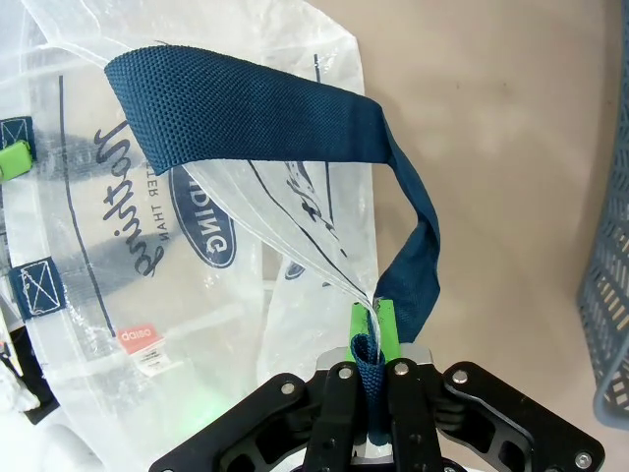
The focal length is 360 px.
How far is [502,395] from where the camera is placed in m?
0.083

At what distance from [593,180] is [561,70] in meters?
0.090

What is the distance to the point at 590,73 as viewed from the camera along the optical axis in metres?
0.194

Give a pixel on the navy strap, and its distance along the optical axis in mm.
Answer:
[296, 129], 133 mm

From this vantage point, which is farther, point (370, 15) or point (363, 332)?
point (370, 15)

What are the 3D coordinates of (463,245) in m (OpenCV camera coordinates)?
(0.126, -0.001, 0.276)

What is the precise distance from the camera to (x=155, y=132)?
9.6 centimetres

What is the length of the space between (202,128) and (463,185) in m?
0.228

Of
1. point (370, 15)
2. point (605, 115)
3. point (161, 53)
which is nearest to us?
point (161, 53)

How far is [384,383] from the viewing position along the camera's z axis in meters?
0.099

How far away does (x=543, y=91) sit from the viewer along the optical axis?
0.720 feet

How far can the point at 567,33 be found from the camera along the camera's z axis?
194 millimetres

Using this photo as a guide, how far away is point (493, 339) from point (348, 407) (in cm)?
24.6

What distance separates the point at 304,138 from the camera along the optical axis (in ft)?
0.451

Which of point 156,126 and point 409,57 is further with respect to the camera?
point 409,57

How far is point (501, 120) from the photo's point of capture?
0.242 meters

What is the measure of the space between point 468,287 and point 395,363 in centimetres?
20.8

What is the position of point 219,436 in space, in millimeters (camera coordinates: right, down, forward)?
(-23, 48, 81)
